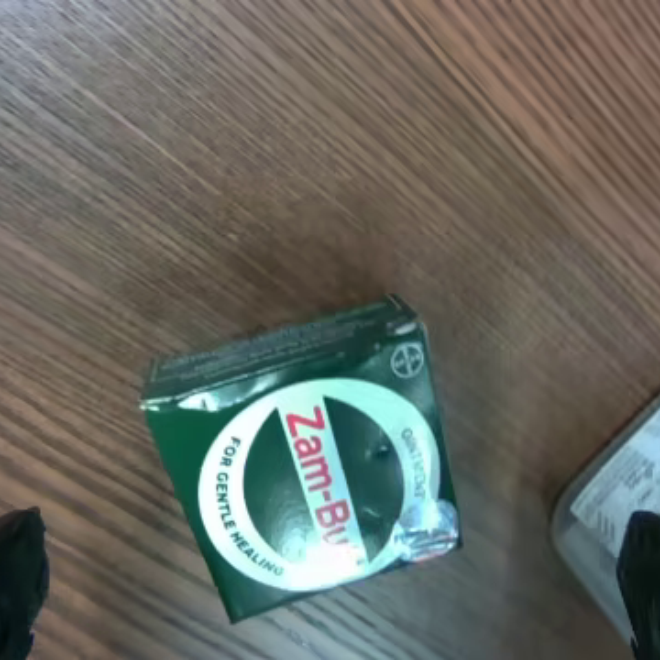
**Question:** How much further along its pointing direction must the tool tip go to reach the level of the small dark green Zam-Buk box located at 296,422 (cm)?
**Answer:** Close to 3.5cm.

